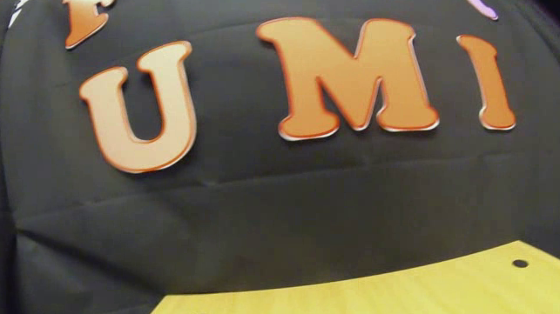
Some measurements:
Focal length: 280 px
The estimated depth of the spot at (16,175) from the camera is twenty-one inches.
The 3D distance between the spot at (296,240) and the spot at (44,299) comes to twenty-nine inches.
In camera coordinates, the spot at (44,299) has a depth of eighteen inches.
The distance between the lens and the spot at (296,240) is twenty-four inches.
